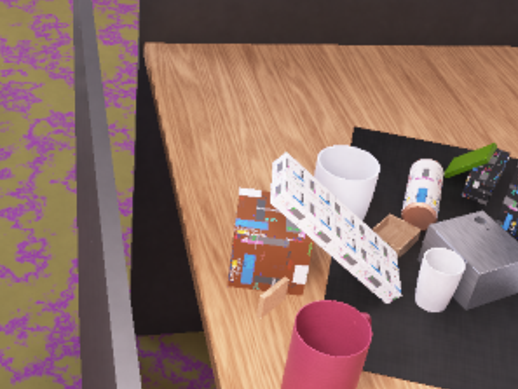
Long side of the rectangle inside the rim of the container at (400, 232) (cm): 6.2
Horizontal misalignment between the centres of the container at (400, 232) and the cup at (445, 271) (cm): 12.7
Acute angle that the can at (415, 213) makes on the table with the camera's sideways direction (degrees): 75
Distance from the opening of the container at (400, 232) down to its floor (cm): 1.9
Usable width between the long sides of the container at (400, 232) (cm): 5.0
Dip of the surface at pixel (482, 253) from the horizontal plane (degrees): 0
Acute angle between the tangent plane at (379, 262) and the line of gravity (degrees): 51
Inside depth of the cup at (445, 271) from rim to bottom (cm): 7.0
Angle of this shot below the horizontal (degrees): 36
